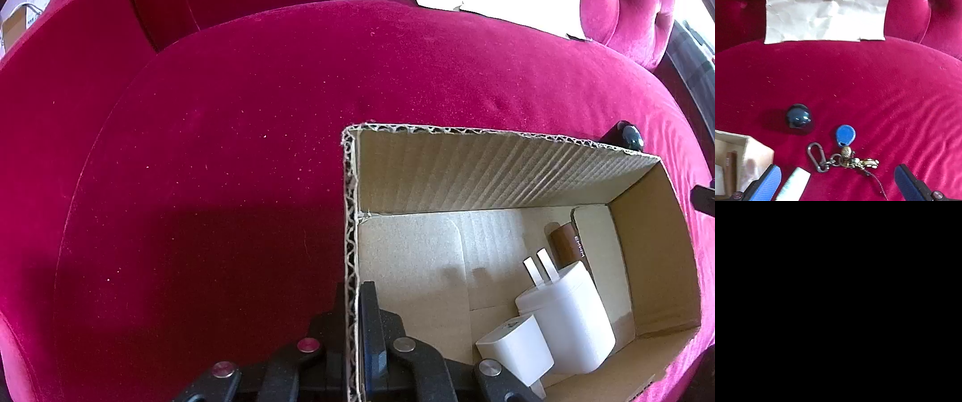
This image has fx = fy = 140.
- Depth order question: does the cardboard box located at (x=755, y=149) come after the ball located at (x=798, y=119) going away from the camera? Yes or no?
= No.
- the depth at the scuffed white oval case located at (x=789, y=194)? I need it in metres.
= 0.133
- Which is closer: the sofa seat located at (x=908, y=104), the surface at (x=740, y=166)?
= surface at (x=740, y=166)
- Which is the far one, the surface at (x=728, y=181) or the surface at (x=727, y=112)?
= surface at (x=727, y=112)
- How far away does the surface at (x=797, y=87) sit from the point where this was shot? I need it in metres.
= 0.232
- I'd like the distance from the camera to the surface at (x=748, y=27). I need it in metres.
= 0.317
